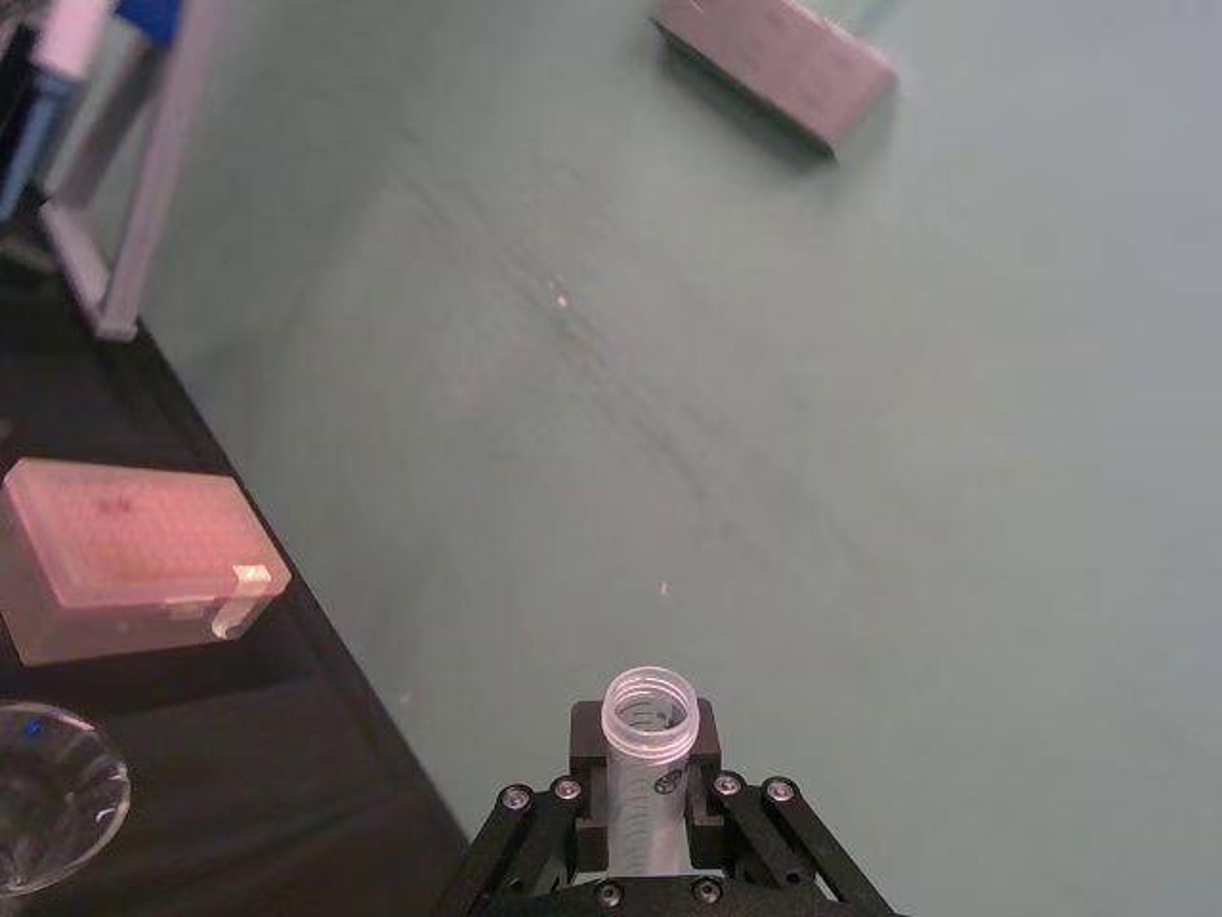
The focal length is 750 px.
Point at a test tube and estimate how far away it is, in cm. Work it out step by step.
Location: (652, 715)
Edges: (608, 771), (686, 771)
Apparent size = 686 - 608 = 78 px
Physical size ≈ 1.5 cm
Distance = focal length · physical size / apparent size = 750 · 1.5 / 78 = 14.4 cm
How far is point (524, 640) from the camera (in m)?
0.85
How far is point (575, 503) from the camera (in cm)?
83.1
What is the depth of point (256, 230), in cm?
109.2
